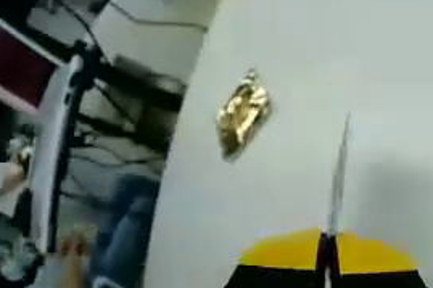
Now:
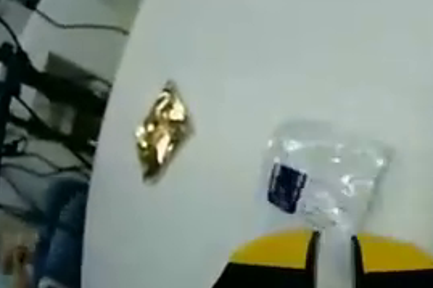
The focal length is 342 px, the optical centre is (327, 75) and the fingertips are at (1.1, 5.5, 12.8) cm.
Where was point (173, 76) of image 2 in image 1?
[255, 64]
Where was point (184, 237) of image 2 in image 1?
[260, 210]
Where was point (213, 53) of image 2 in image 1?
[294, 43]
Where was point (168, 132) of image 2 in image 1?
[250, 114]
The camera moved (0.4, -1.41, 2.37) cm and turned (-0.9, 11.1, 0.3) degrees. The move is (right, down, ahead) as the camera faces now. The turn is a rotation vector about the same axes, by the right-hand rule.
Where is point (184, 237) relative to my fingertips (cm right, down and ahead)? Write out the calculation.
Same point in image 1: (260, 210)
Lens distortion: too large to triangulate
Depth ≈ 18.9 cm
Right of the camera ≈ -9.3 cm
Down from the camera ≈ 10.5 cm
From the fingertips = (right, down, depth) - fingertips = (-9.3, 10.5, 18.9) - (1.1, 5.5, 12.8) = (-10.4, 5.0, 6.1) cm
Between the fingers? no
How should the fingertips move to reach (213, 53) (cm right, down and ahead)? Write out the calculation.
Same point in image 1: (294, 43)
Lens distortion: small
With the camera's turn undone = (294, 43) rotated by (0.9, -11.1, -0.3) degrees = (225, 37)
Shift in y = 37 - 53 = -16 px
Pixels from centre = 37 - 75 = -38 px
Depth = (focal length · move down - pixels from centre · move ahead) / shift = (342 · (-1.41) - (-38) · 2.37) / (-16) = (-482.22 - (-90.06)) / (-16) = -392.16 / (-16) = 24.5 cm
Right of the camera ≈ -8.5 cm
Down from the camera ≈ -1.6 cm
From the fingertips = (right, down, depth) - fingertips = (-8.5, -1.6, 24.5) - (1.1, 5.5, 12.8) = (-9.6, -7.1, 11.7) cm
Between the fingers? no
